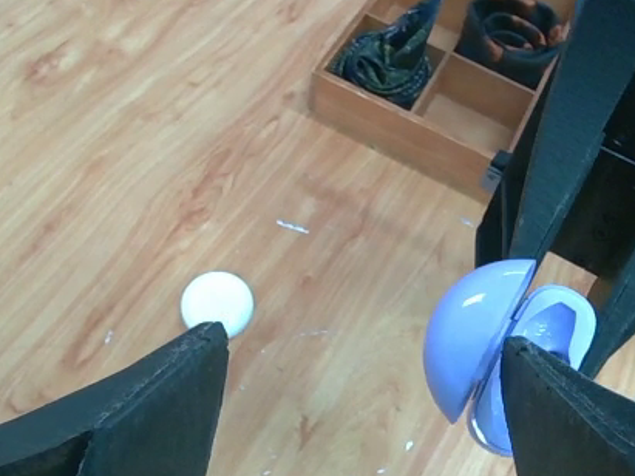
Which object, the spot at (96, 292) or the spot at (113, 142), has more distance to the camera?

The spot at (113, 142).

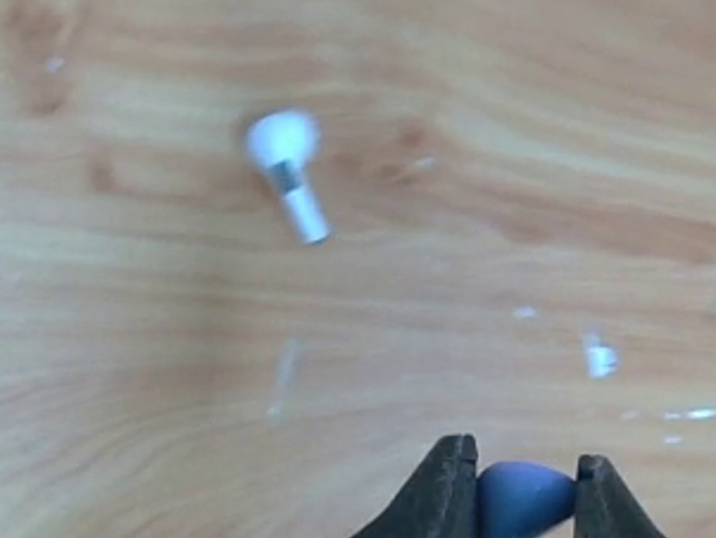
Which object, the spot at (72, 3) or the spot at (633, 244), has more distance to the camera?

The spot at (633, 244).

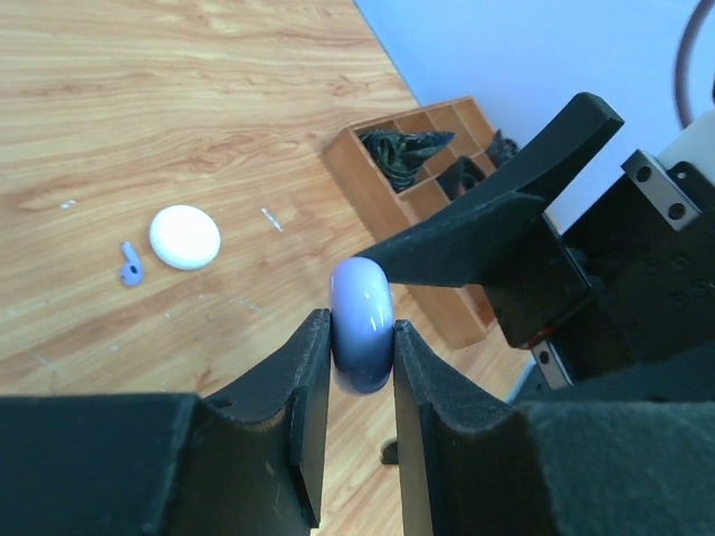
Which object, the spot at (370, 50) or the spot at (686, 324), has more distance to the camera?

The spot at (370, 50).

